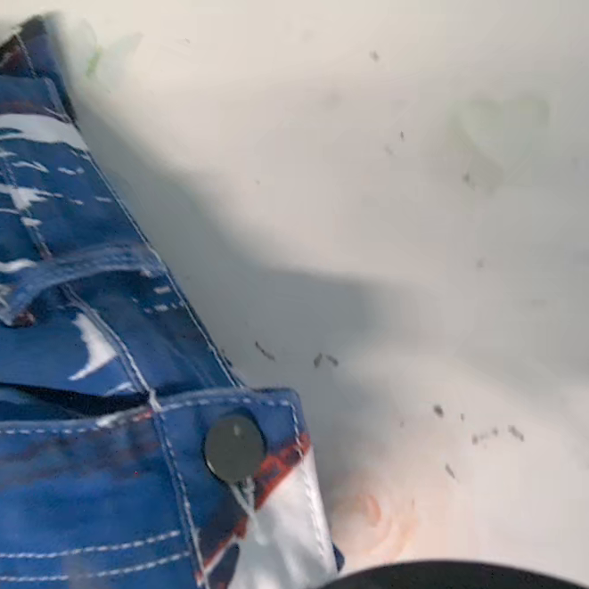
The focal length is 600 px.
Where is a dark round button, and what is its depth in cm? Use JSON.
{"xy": [236, 445], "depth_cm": 15.9}
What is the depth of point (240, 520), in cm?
15.9
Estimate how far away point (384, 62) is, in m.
0.274
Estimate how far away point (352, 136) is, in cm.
26.7
